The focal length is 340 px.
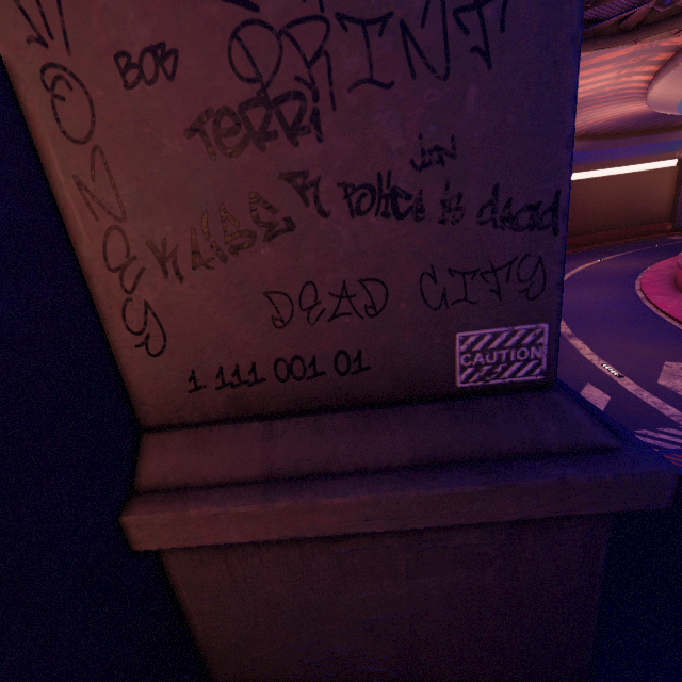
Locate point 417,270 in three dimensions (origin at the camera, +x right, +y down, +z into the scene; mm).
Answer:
(719, -669, 3219)

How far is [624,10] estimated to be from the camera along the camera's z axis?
34.2ft

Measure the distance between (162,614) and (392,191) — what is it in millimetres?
5133

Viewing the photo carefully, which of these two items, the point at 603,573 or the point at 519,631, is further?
the point at 519,631

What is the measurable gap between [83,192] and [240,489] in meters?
3.16

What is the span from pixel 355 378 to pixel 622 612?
6336 millimetres

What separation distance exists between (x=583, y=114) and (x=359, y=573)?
35777 millimetres

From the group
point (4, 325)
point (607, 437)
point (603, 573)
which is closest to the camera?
point (4, 325)

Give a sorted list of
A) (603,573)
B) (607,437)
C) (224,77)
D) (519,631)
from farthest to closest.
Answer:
(519,631) > (603,573) > (607,437) > (224,77)

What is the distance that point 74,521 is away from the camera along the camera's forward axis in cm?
291

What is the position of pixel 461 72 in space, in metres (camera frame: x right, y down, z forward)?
(0.96, -2.13, 2.71)

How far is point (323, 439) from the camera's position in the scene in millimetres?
3619

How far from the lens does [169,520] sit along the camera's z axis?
3375 millimetres

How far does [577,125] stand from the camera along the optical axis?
30.0 meters

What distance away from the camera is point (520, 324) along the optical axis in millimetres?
3363

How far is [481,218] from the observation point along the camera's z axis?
306 cm

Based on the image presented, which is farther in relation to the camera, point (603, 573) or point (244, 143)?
point (603, 573)

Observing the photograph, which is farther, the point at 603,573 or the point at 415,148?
the point at 603,573

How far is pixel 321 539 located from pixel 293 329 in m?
2.35

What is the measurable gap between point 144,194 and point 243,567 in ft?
13.4

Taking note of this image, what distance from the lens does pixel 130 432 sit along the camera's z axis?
3.70 metres

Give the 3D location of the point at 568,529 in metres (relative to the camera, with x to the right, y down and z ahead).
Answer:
(2.42, 2.00, 3.63)

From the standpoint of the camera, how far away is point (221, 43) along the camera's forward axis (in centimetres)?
269
